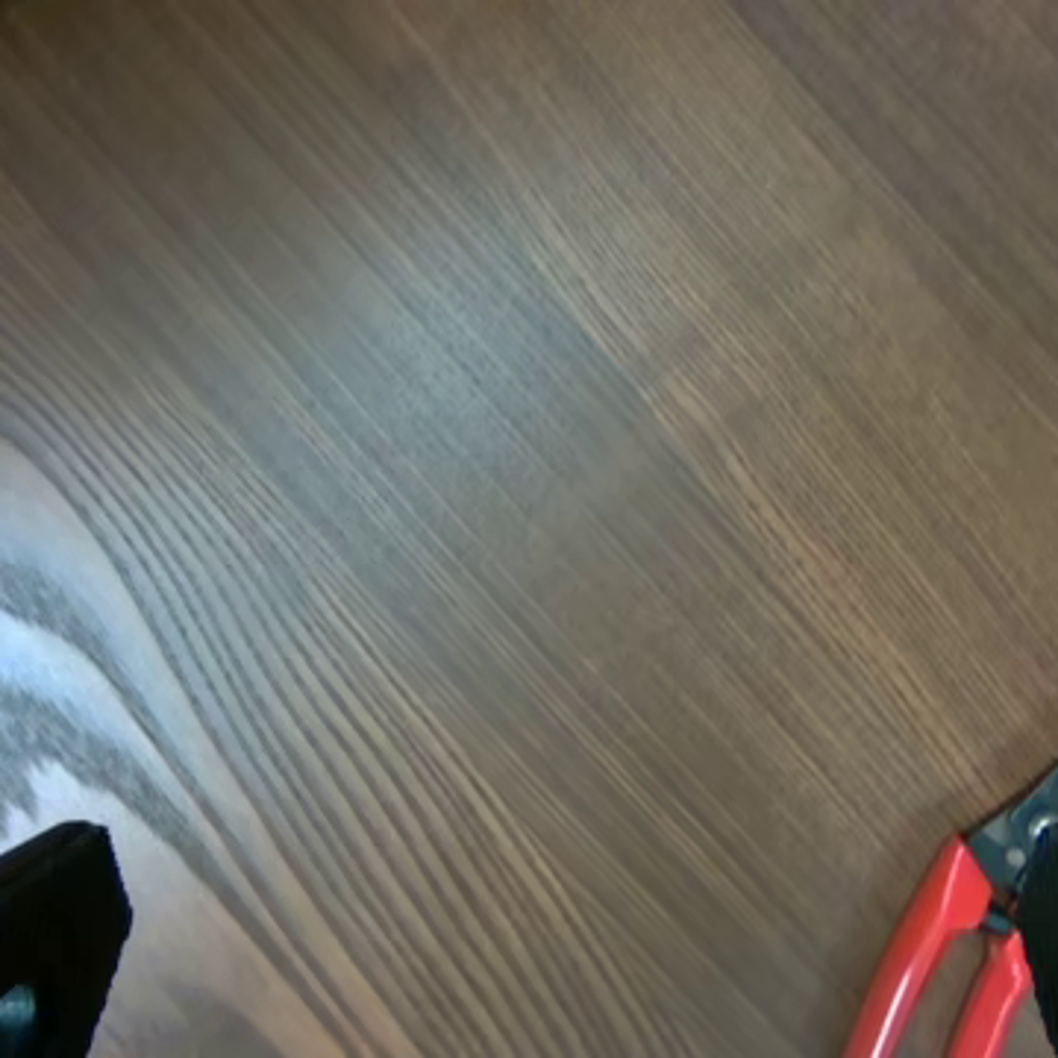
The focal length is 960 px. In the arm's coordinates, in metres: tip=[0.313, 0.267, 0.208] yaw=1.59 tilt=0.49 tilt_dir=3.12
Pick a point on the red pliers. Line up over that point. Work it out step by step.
Red pliers: at (968, 891)
Where the gripper would land: (564, 657)
Offset right in the picture ≈ 0.131 m
Offset up in the picture ≈ -0.074 m
Picture right, in the arm's axes = (cos(yaw), sin(yaw)) = (cos(1.59), sin(1.59)) = (-0.019, 1.000)
Picture up, in the arm's axes = (-sin(yaw), cos(yaw)) = (-1.000, -0.019)
Move = offset right * picture right + offset up * picture up = 0.131 * (-0.019, 1.000) + (-0.074) * (-1.000, -0.019) = (0.072, 0.132) m
New position = tip + move = (0.313, 0.267) + (0.072, 0.132) = (0.385, 0.399) m
Distance to move = sqrt(0.072^2 + 0.132^2) = 0.150 m
Lined up to begin with (within 0.02 m)? 0.150 >= 0.02, so no
